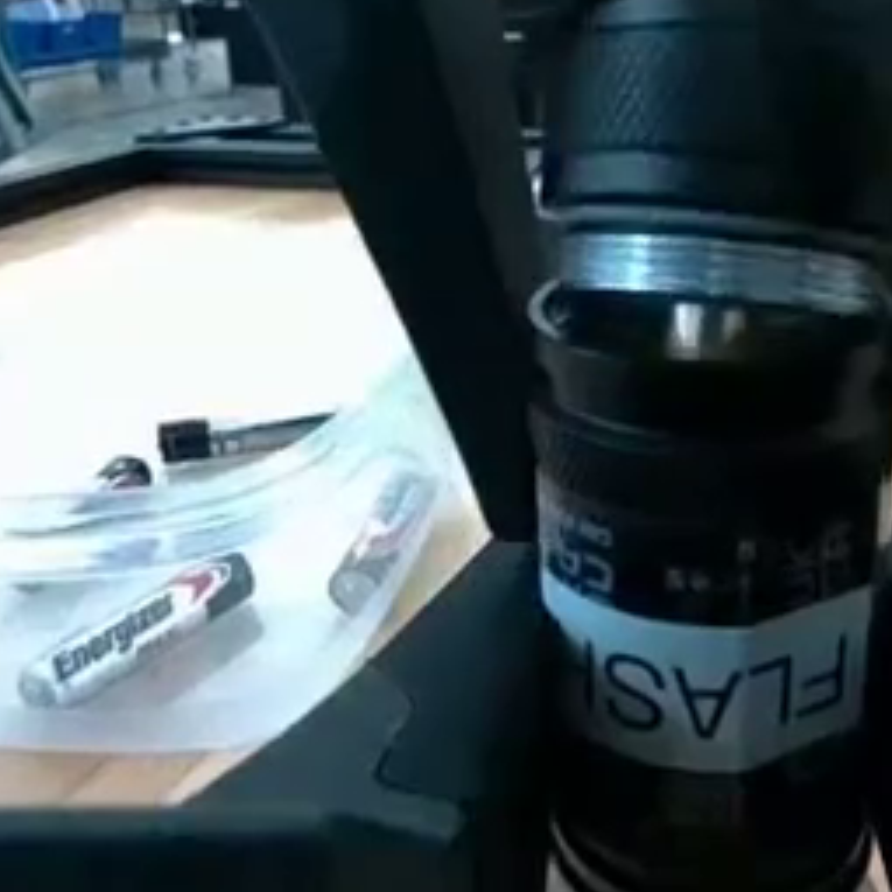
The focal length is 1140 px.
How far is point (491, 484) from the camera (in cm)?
9.4
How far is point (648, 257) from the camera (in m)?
0.076
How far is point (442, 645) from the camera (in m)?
0.077
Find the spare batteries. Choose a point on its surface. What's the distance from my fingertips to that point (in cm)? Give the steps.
Where the fingertips would meet: pixel (702, 570), depth: about 11.0 cm
Spare batteries: pixel (152, 620), depth: about 19.4 cm
Ahead = object depth - fingertip depth = 19.4 - 11.0 = 8.4 cm
Right of the fingertips: about -8.7 cm
Down from the fingertips: about 2.4 cm
Distance = sqrt(ahead^2 + right^2 + down^2) = sqrt(8.4^2 + (-8.7)^2 + 2.4^2) = 12.3 cm
